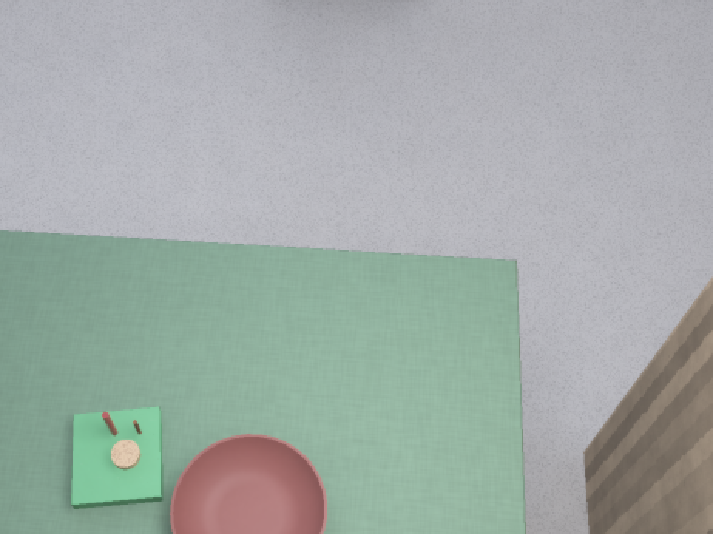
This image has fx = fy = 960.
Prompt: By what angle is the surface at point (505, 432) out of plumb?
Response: around 90 degrees

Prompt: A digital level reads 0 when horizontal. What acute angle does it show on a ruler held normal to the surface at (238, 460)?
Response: around 54 degrees

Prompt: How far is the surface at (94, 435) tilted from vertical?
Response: around 90 degrees

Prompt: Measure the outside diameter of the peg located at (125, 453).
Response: around 0.03 m

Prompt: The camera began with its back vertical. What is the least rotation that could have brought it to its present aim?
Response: around 60 degrees

